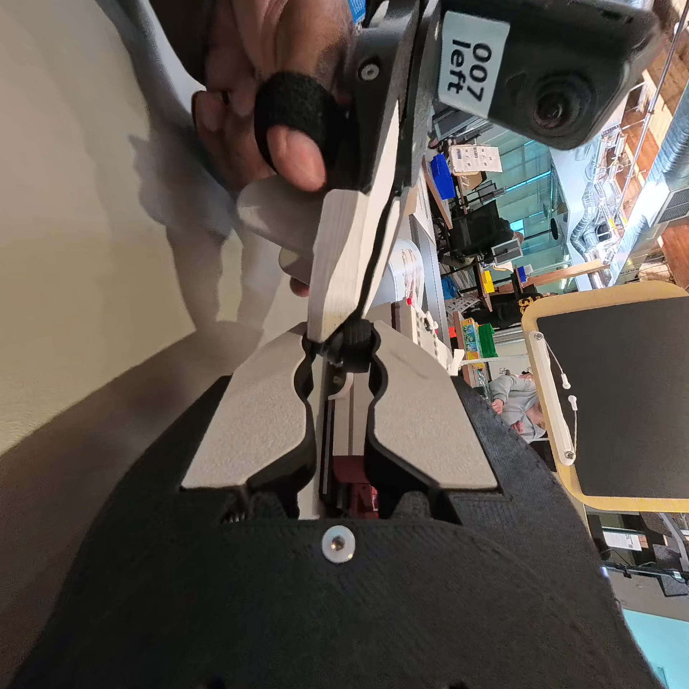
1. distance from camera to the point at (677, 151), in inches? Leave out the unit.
109.1
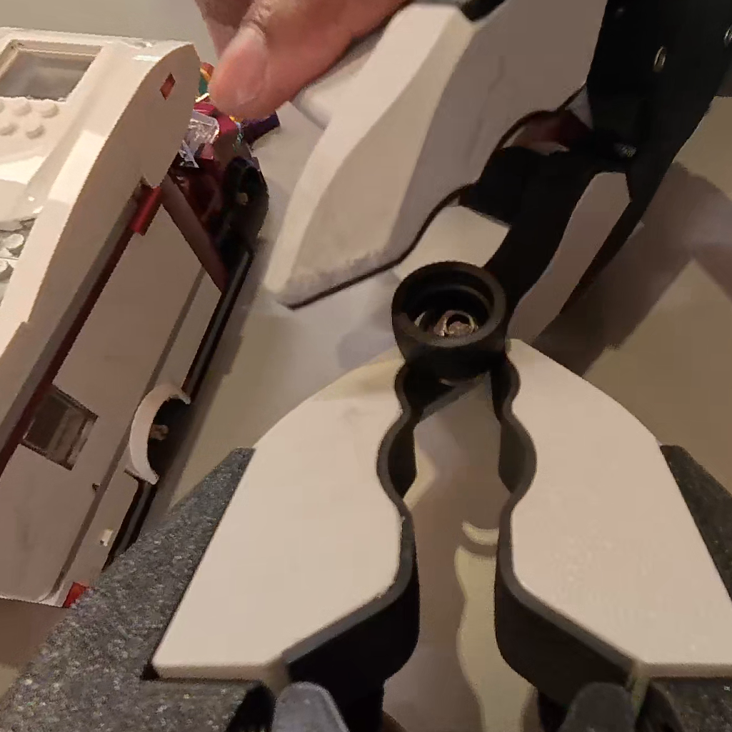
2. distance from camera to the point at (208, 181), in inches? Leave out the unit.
8.9
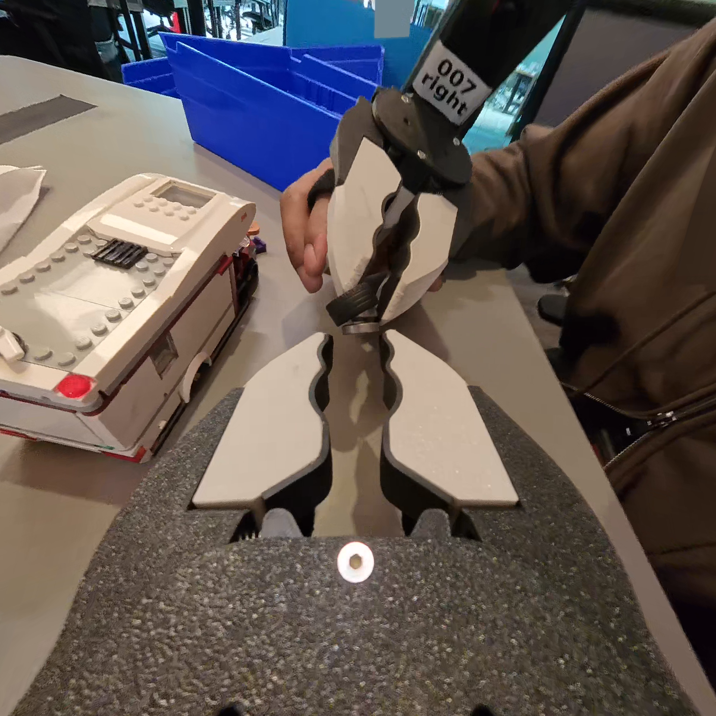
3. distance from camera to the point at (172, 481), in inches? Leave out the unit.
2.6
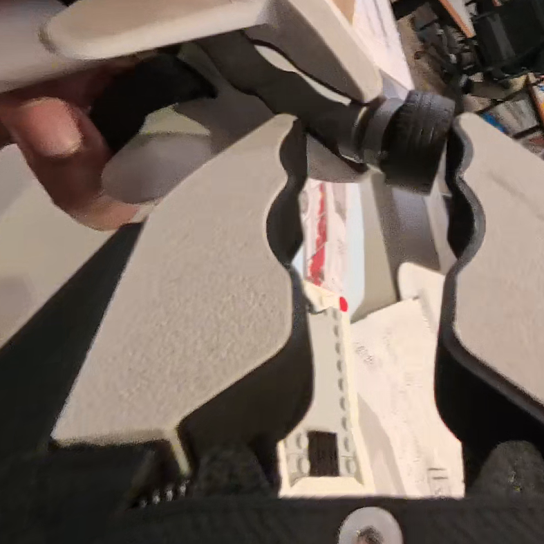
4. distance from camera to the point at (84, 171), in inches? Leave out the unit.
6.6
